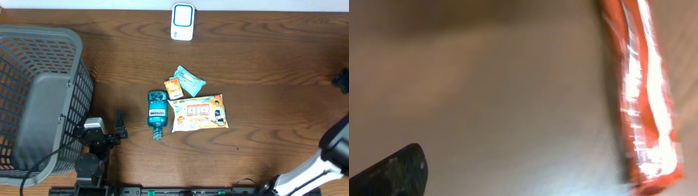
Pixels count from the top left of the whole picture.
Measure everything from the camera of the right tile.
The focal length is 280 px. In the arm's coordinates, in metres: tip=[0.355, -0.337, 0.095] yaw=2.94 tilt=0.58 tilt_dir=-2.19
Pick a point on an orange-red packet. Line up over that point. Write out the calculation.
Orange-red packet: at (642, 90)
Spot straight below the gripper: (522, 123)
Gap right in the picture ≈ 0.091 m
Gap up in the picture ≈ 0.025 m
Picture right, in the arm's axes = (cos(yaw), sin(yaw)) = (cos(2.94), sin(2.94)) = (-0.980, 0.200)
Picture up, in the arm's axes = (-sin(yaw), cos(yaw)) = (-0.200, -0.980)
Move = gap right · picture right + gap up · picture up = 0.091 · (-0.980, 0.200) + 0.025 · (-0.200, -0.980) = (-0.094, -0.006) m
Goal = tip + move = (0.355, -0.337) + (-0.094, -0.006) = (0.261, -0.343) m
Length of the move = √((-0.094)² + (-0.006)²) = 0.094 m
Already lined up (within 0.02 m)? 0.094 ≥ 0.02, so no
